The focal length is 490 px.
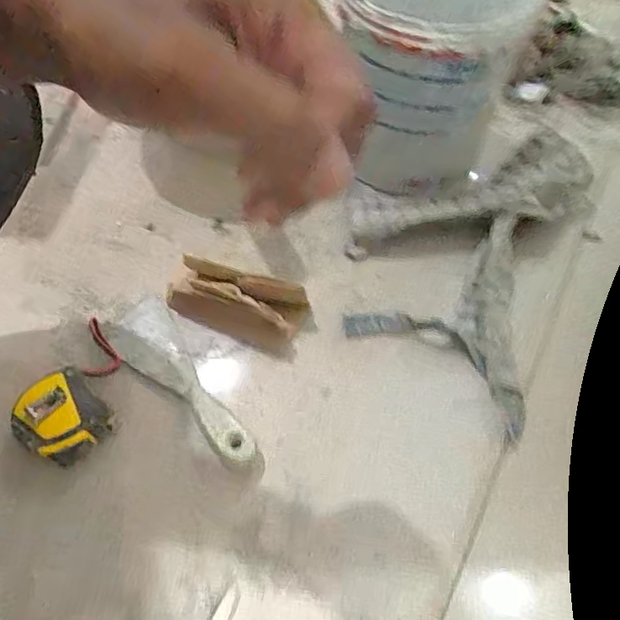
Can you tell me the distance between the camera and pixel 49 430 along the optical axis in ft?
1.346

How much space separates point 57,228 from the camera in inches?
22.39

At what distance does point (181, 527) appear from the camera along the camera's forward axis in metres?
0.404

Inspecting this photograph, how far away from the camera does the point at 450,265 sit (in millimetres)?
507

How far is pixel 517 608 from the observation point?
1.205ft

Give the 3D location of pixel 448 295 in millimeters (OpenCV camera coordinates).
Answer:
(138, -15, 492)

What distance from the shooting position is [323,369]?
1.556 ft

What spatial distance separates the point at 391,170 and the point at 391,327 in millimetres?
194

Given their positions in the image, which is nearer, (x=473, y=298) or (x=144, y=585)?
(x=144, y=585)

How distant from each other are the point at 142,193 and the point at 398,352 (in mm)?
361

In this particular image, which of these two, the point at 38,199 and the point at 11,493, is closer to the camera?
the point at 11,493

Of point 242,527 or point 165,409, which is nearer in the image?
point 242,527

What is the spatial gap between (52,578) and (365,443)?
0.272 meters

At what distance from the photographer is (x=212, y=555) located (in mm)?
391

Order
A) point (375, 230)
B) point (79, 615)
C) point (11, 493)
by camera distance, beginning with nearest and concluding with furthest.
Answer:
point (79, 615)
point (11, 493)
point (375, 230)

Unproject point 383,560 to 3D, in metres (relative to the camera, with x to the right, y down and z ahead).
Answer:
(0.057, 0.196, 0.385)

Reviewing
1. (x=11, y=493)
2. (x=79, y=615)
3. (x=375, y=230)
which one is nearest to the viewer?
(x=79, y=615)

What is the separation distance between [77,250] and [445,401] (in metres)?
0.427

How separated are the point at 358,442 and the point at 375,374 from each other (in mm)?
67

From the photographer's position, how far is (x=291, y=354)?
477 mm

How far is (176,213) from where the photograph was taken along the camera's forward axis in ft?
1.894

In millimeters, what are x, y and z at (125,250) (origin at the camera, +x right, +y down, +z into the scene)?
(-208, -67, 556)

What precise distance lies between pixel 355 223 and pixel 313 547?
1.070 ft
